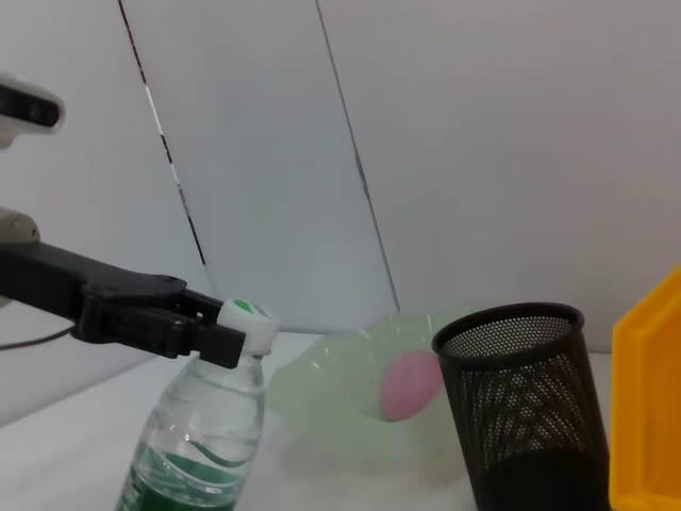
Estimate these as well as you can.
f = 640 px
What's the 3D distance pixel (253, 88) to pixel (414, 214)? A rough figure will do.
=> My estimate is 264 mm.
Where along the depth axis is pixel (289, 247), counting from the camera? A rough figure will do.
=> 824 mm or so.
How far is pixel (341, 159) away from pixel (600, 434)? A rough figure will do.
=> I'd say 433 mm.
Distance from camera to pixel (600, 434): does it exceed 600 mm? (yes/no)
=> no
